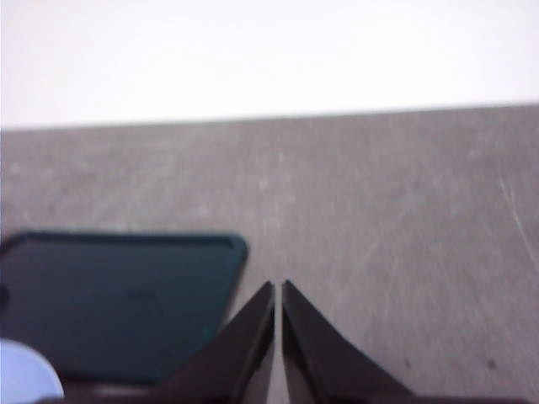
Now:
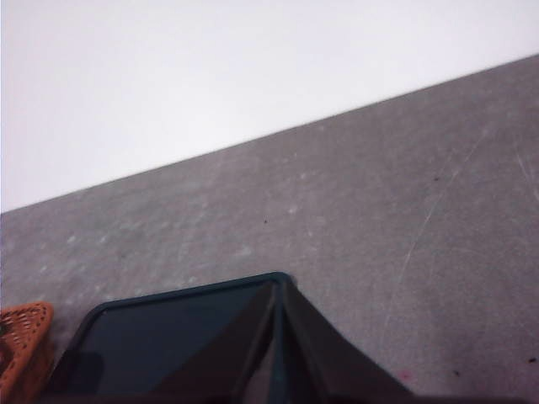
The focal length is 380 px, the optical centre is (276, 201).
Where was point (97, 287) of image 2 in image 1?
[26, 214]
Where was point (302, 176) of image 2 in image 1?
[281, 157]
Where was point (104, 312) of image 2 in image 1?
[26, 240]
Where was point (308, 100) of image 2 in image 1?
[303, 92]
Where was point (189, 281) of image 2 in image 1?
[132, 227]
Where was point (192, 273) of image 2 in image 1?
[138, 220]
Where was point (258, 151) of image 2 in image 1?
[240, 129]
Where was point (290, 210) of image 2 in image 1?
[260, 184]
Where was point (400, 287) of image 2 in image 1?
[361, 271]
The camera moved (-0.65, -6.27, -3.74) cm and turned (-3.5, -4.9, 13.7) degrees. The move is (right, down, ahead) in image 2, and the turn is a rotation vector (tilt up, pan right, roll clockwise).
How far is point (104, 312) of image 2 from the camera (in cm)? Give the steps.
Match in image 1: (26, 240)
Lens distortion: small
Corrected for the turn = (26, 240) rotated by (3.5, 4.9, -13.7) degrees = (84, 267)
Disparity in y = 267 - 312 = -45 px
Pixels from centre = 267 - 201 = 66 px
Depth = (focal length · move down - pixels from centre · move ahead) / disparity = (380 · (-6.27) - 66 · (-3.74)) / (-45) = (-2382.6 - (-246.84)) / (-45) = -2135.76 / (-45) = 47.5 cm
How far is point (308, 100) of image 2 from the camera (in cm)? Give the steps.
Match in image 1: (303, 92)
Lens distortion: small
Corrected for the turn = (303, 92) rotated by (3.5, 4.9, -13.7) degrees = (306, 58)
Disparity in y = 58 - 100 = -42 px
Pixels from centre = 58 - 201 = -143 px
Depth = (focal length · move down - pixels from centre · move ahead) / disparity = (380 · (-6.27) - (-143) · (-3.74)) / (-42) = (-2382.6 - 534.82) / (-42) = -2917.42 / (-42) = 69.5 cm
